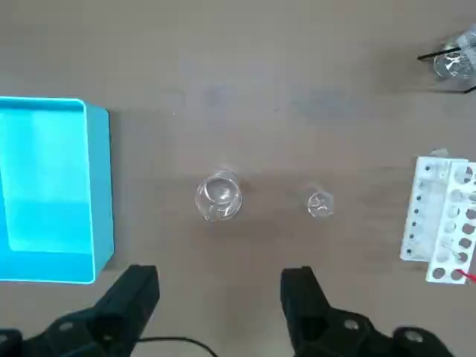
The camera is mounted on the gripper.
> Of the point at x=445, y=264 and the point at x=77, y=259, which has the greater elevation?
point at x=445, y=264
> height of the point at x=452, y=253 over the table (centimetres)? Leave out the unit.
9.8
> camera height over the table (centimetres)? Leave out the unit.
57.2
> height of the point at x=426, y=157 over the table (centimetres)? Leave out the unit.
0.0
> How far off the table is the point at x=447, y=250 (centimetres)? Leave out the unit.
9.7
